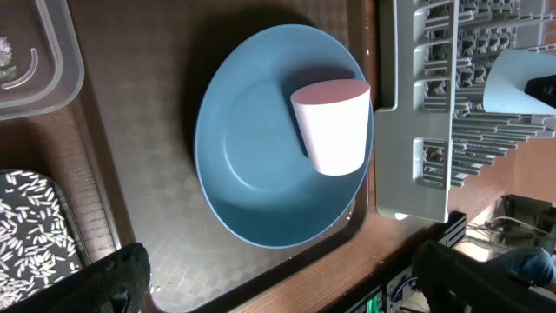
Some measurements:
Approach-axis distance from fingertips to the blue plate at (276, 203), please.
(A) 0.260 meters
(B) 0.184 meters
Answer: B
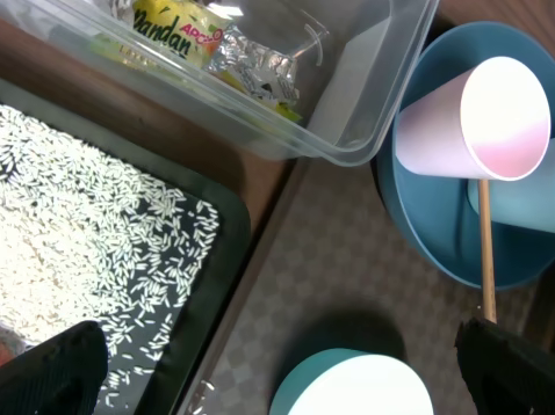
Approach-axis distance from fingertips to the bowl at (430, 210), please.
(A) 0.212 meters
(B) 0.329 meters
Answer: A
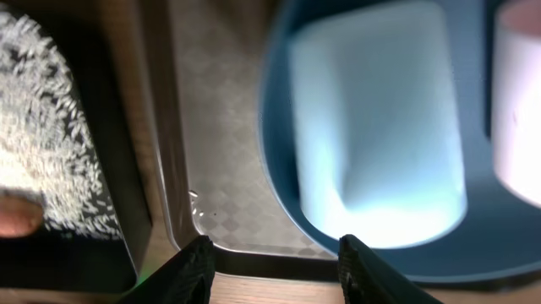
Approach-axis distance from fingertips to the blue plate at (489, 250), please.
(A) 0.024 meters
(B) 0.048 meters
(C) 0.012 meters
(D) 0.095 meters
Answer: B
